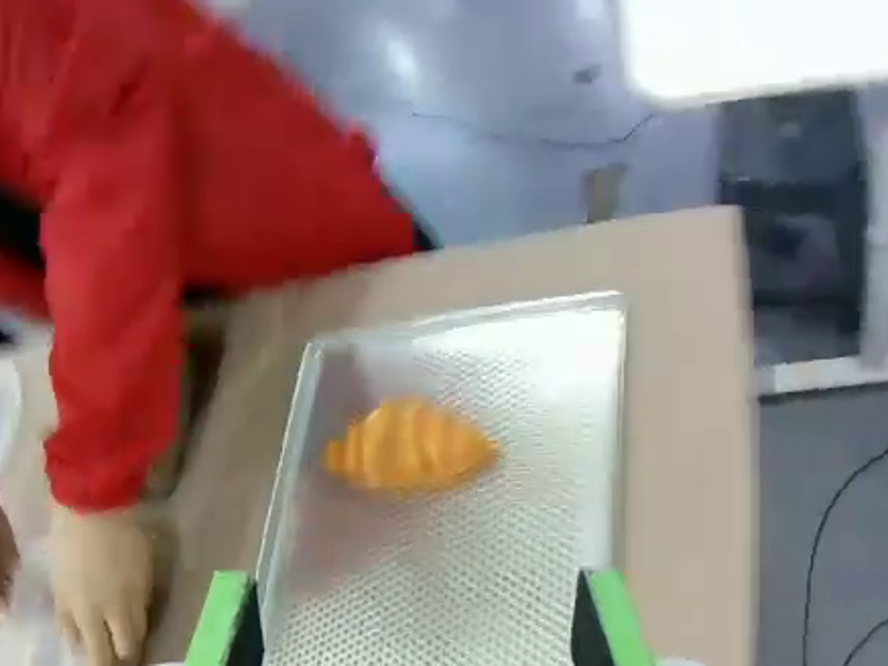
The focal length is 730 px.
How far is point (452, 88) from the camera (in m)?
2.27
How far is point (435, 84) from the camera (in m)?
2.31
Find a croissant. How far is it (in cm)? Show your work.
Position in the image: (409, 445)
Edges: (411, 398), (411, 488)
Size in pixels = 488 - 398 = 90 px
Physical size: about 7.1 cm
Distance from the camera = focal length * physical size / size in pixels = 730 * 7.1 / 90 = 57.6 cm
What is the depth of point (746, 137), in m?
1.14
